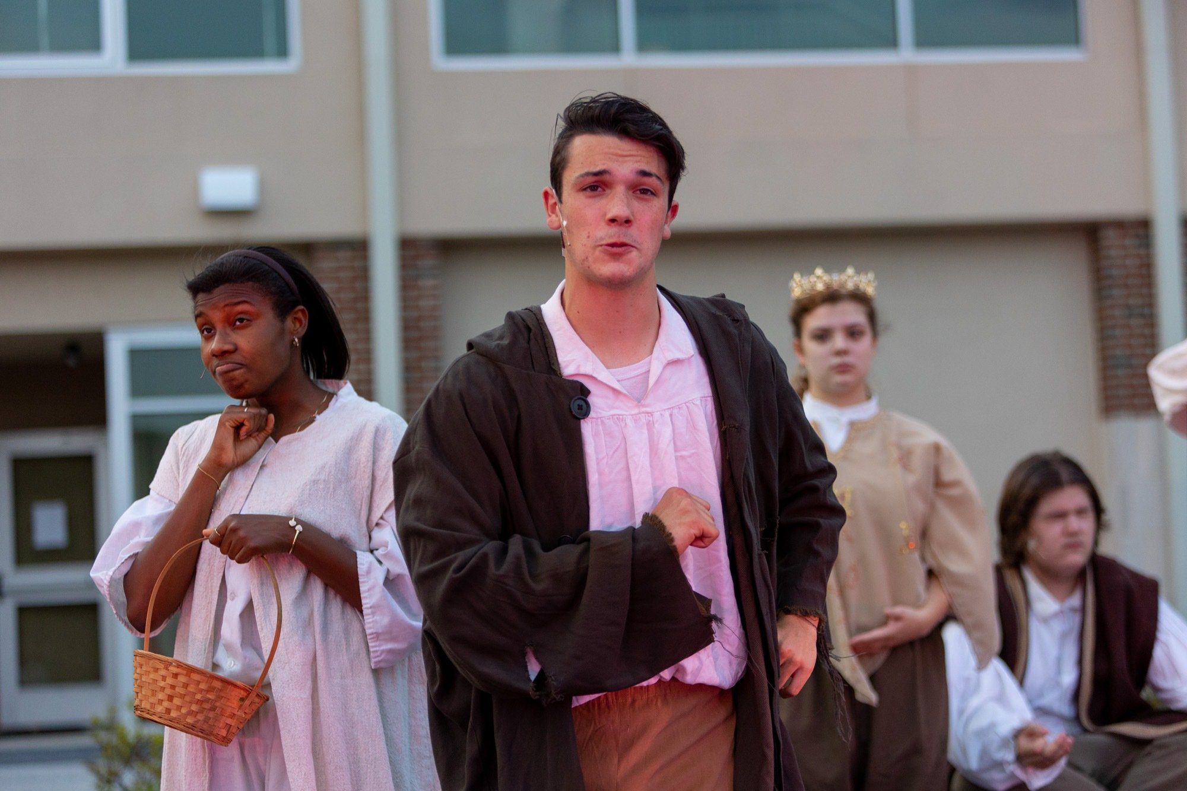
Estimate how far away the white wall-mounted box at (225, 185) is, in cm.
825.8
